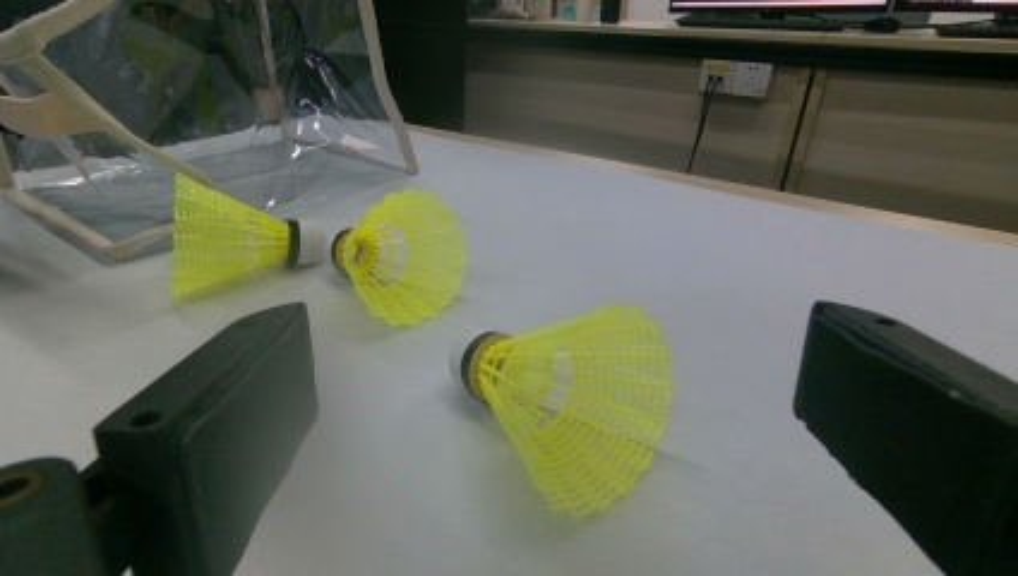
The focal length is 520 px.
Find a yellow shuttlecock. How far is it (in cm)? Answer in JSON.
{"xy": [570, 380], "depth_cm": 21.3}
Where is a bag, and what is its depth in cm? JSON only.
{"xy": [224, 90], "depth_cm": 35.9}
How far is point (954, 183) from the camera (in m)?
1.193
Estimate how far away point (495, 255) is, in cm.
32.2
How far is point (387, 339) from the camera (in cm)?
24.3
